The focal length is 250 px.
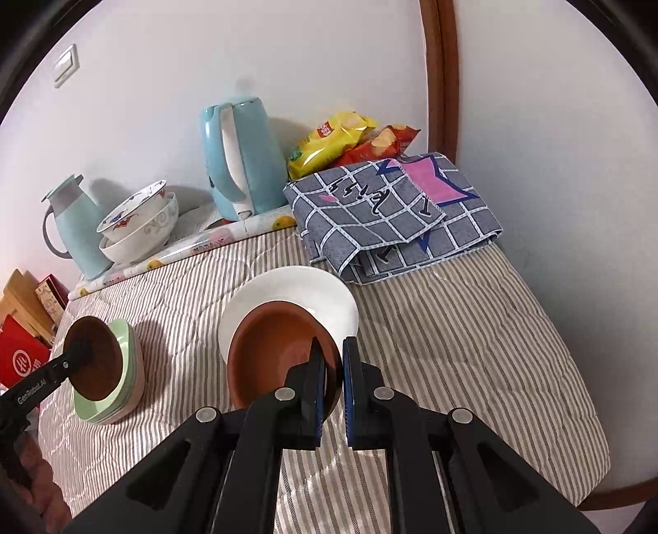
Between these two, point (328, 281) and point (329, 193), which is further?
point (329, 193)

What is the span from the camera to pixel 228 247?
379 mm

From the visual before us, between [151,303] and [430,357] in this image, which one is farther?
[151,303]

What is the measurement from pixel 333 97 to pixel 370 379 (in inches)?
20.91

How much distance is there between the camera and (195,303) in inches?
12.25

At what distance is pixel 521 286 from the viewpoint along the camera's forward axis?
0.265 metres

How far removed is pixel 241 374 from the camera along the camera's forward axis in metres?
0.117

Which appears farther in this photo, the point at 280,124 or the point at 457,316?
the point at 280,124

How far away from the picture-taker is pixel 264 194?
384 mm

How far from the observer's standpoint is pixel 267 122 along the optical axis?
34.7cm

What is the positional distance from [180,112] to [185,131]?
45mm

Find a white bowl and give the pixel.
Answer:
(296, 296)

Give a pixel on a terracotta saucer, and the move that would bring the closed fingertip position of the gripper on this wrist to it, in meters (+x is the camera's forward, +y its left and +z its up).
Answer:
[271,349], offset (-0.003, 0.034, 0.000)

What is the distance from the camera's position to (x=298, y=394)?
3.05 inches

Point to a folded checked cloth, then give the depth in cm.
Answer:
(391, 214), 32.5 cm

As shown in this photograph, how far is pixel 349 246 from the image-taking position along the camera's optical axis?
26.0 cm

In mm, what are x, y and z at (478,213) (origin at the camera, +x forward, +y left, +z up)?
(300, -200, 91)

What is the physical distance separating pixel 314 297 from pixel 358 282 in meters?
0.069

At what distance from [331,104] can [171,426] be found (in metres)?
0.596

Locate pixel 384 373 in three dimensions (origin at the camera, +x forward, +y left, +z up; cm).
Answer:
(22.5, -4.7, -8.8)
